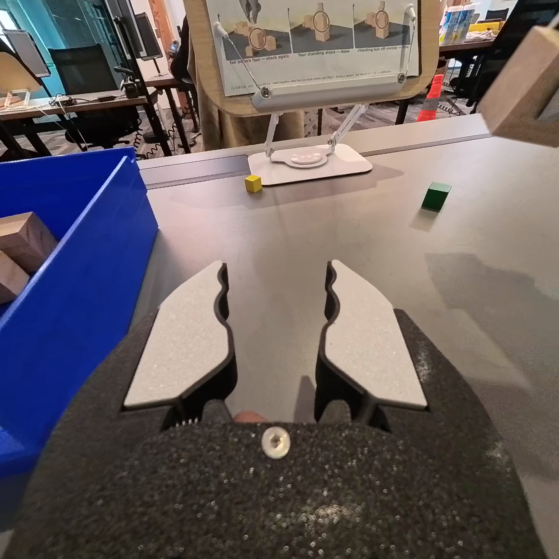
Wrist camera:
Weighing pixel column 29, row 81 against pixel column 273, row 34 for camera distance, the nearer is pixel column 273, row 34.
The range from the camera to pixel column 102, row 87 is 85.1in.
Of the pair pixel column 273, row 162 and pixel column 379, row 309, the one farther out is pixel column 273, row 162.
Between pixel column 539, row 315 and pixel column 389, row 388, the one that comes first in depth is pixel column 389, row 388.
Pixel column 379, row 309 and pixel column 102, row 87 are 126.2in apart.
